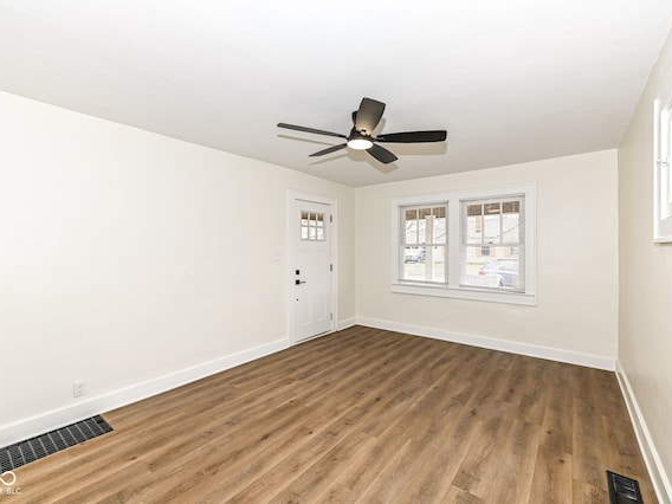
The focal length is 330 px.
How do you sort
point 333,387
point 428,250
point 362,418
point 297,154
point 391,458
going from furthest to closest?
point 428,250 > point 297,154 > point 333,387 > point 362,418 > point 391,458

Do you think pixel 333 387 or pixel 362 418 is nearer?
pixel 362 418

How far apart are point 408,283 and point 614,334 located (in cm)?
266

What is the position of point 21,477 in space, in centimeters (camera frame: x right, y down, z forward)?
(-195, 140, 210)

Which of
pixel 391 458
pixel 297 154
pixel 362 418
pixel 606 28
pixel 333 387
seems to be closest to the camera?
pixel 606 28

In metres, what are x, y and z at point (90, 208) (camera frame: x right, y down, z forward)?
(-2.10, -0.37, 2.87)

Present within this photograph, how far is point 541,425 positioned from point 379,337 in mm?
2683

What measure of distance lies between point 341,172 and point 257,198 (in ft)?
4.25

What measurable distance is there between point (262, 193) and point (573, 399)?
13.3 ft

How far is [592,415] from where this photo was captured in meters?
2.68

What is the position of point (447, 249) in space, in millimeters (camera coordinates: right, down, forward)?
(1718, -47, 4937)

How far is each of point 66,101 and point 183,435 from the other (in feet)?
8.97

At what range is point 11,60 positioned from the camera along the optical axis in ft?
6.78

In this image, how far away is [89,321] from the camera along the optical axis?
287cm

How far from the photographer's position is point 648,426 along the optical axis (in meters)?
2.13

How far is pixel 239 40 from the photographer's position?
1.83 meters

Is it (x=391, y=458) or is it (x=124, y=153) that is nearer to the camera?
(x=391, y=458)

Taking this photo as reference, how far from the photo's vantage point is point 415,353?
434 cm

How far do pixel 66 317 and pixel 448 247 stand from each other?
451 centimetres

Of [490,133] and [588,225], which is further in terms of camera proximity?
[588,225]

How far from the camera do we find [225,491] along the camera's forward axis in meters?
1.94

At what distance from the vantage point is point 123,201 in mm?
3062

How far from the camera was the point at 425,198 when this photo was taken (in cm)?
513
